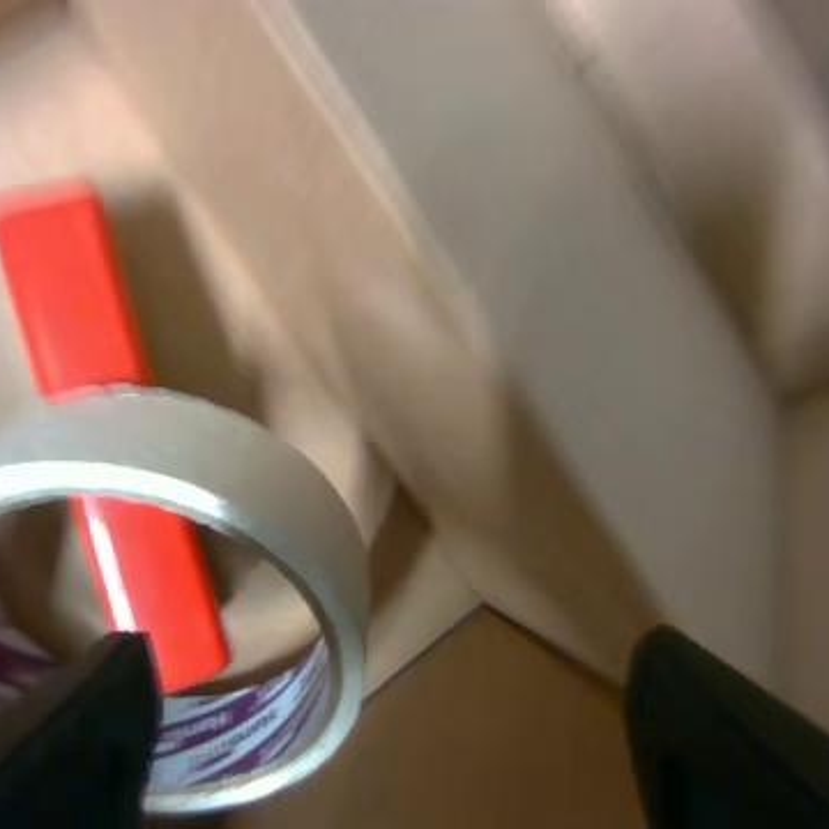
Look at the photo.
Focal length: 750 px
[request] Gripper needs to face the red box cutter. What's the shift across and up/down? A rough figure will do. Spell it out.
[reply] Seven centimetres left and four centimetres up
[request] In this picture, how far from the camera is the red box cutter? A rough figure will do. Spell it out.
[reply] Fifteen centimetres
